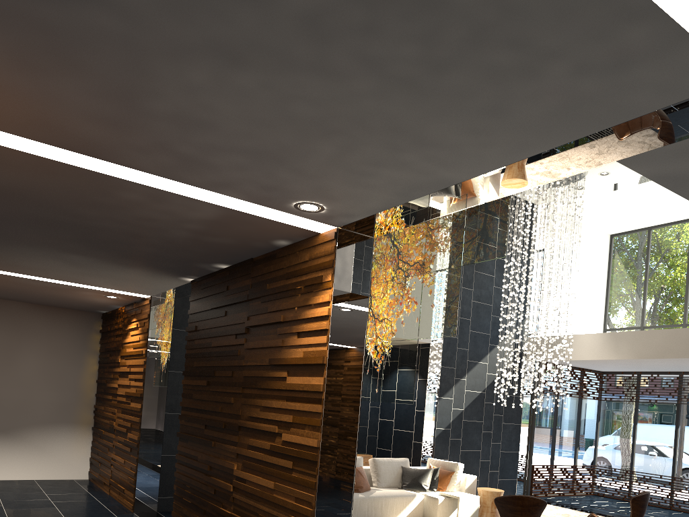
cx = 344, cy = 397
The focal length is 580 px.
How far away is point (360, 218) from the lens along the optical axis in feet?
12.1

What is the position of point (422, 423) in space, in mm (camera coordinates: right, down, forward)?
(1377, 445, 10282)

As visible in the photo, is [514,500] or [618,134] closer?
[618,134]

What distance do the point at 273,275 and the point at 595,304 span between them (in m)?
10.5

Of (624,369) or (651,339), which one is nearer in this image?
(651,339)

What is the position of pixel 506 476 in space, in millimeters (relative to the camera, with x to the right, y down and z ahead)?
(3232, 1557, 11541)

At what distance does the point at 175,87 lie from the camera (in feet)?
7.44

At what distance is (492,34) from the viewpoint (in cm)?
180

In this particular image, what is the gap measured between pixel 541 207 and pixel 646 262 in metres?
4.03

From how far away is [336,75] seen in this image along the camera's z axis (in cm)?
209

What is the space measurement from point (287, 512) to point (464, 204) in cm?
239

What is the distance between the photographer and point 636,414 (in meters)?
12.4

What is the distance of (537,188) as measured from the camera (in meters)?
10.3

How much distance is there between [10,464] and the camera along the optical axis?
9103 millimetres

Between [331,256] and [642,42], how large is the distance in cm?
239

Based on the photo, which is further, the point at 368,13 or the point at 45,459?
the point at 45,459

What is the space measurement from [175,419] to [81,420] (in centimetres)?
288

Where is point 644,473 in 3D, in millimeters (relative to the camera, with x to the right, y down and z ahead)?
(6291, 1583, 12150)

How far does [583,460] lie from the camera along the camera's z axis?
13.0 meters

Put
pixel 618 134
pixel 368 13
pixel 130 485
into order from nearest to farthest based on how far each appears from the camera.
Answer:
1. pixel 368 13
2. pixel 618 134
3. pixel 130 485

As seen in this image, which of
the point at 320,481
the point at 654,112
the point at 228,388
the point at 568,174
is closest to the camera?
the point at 654,112

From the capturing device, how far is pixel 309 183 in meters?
3.16

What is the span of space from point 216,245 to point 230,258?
424mm
